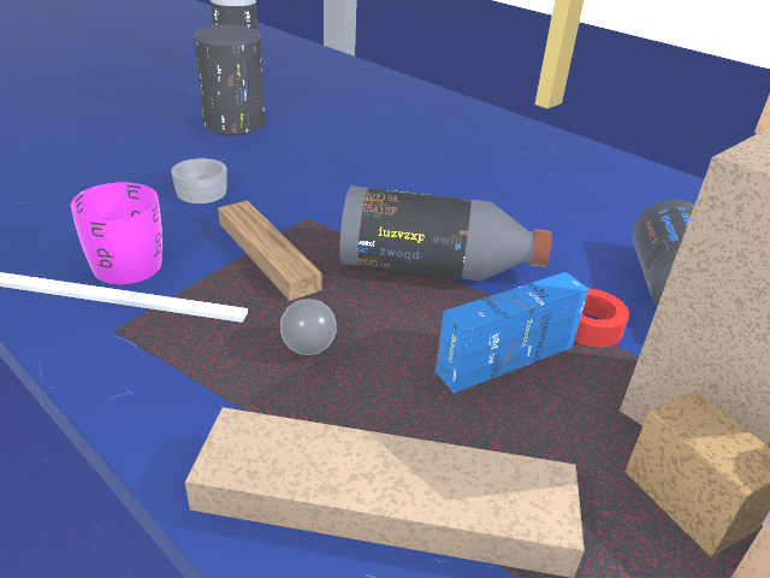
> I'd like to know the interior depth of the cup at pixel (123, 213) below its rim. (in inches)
2.3 in
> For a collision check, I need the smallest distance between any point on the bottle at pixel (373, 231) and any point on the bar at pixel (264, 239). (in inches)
0.9 in
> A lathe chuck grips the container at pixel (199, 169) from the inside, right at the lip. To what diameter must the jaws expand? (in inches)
1.7 in
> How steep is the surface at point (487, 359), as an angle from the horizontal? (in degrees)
90 degrees
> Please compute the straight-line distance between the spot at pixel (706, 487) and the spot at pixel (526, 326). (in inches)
5.9 in
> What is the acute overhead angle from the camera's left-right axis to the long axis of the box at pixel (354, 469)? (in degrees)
9 degrees
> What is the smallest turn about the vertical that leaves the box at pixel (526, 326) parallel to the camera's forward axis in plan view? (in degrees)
57 degrees
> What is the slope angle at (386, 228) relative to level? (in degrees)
58 degrees
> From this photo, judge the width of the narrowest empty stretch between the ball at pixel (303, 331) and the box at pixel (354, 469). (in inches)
2.9 in
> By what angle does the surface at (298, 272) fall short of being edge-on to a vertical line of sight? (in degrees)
89 degrees
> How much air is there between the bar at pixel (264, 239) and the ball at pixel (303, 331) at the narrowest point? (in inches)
1.6 in
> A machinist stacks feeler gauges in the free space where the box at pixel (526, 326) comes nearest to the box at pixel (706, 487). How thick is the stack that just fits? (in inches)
4.1 in
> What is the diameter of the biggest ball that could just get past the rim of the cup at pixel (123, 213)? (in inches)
2.5 in
